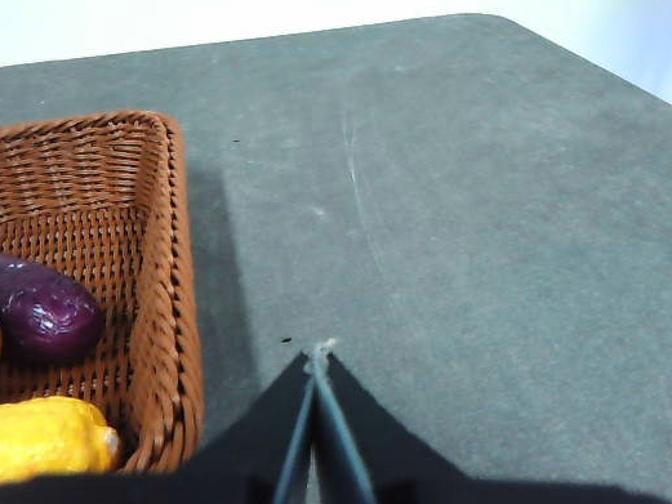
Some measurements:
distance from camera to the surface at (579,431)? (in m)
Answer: 0.253
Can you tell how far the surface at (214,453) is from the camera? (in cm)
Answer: 8.4
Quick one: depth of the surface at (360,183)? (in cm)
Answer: 42.3
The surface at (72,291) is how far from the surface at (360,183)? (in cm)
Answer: 22.5
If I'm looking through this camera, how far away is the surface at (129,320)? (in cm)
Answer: 29.9
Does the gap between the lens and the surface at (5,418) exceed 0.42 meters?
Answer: no
